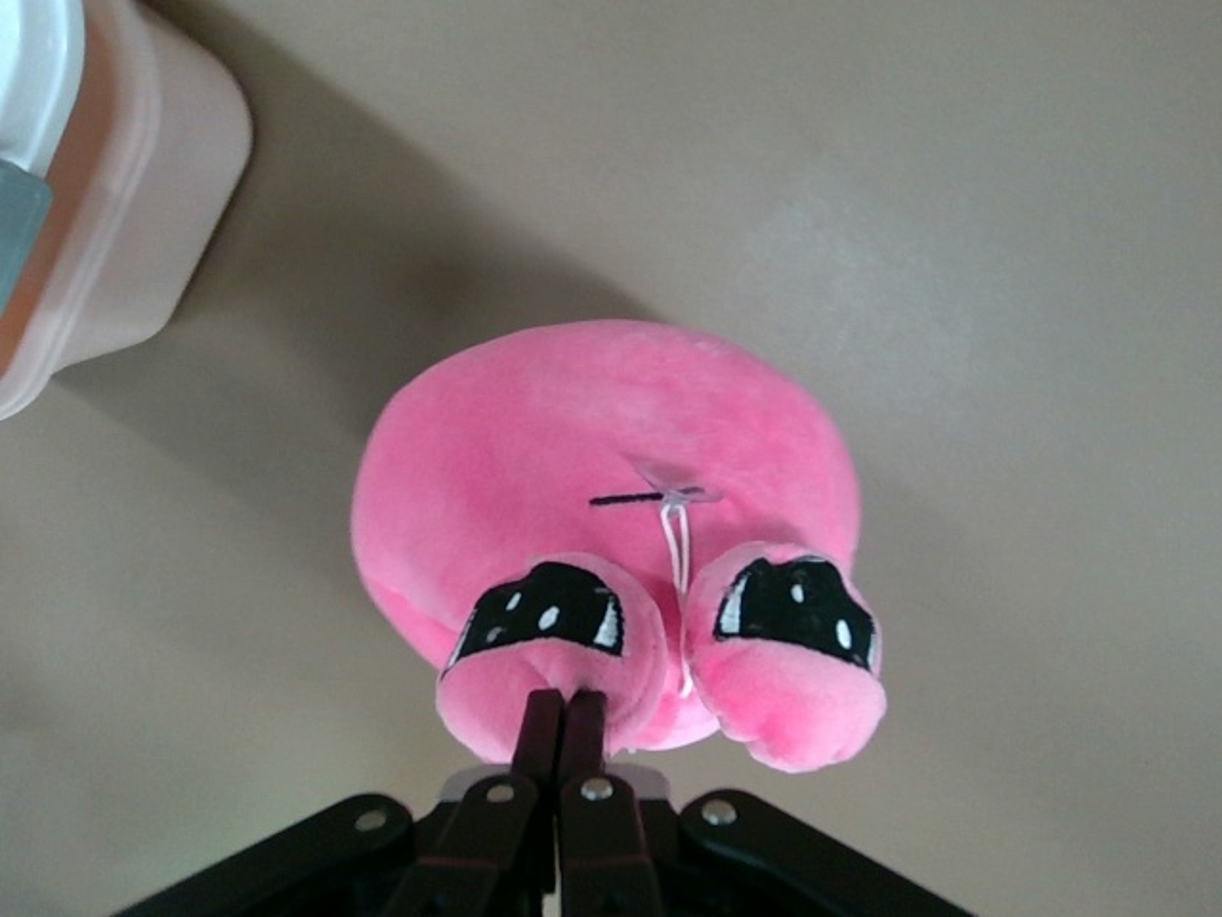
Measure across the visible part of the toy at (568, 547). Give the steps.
Physical span ≈ 15.7 cm
Edges: (352, 547), (856, 547)
Span in pixels = 856 - 352 = 504 px
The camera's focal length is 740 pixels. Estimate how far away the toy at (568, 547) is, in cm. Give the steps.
Distance from the camera = focal length · physical span / span in pixels = 740 · 15.7 / 504 = 23.1 cm
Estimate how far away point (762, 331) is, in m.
0.456
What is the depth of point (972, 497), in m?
0.476
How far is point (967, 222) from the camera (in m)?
0.429
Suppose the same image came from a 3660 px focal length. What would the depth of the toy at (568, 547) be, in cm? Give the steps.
Distance from the camera = focal length · physical span / span in pixels = 3660 · 15.7 / 504 = 114.0 cm
